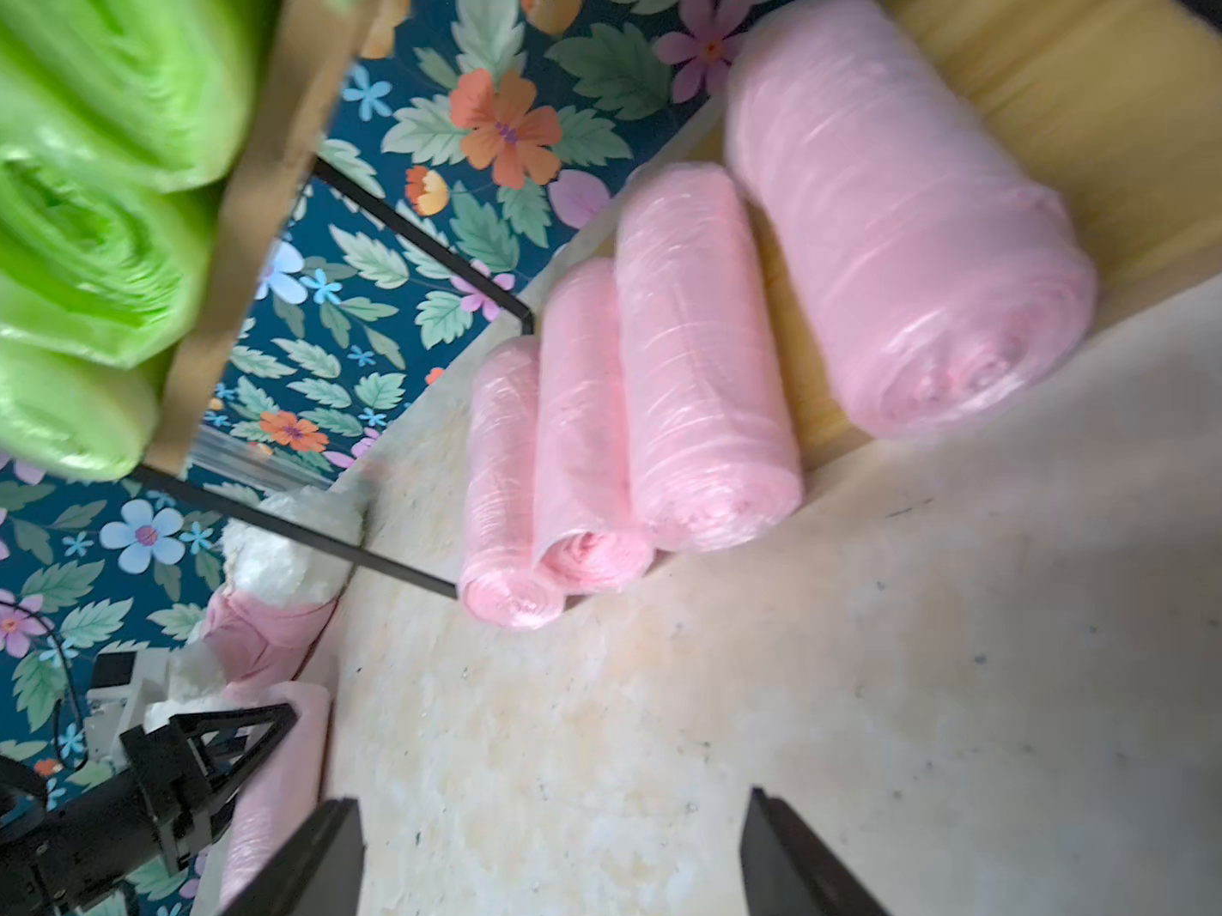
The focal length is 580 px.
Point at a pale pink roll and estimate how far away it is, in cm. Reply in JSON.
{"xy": [710, 433], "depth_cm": 15.9}
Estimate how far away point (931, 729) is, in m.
0.14
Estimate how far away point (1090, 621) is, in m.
0.12
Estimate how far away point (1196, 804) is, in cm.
10.4
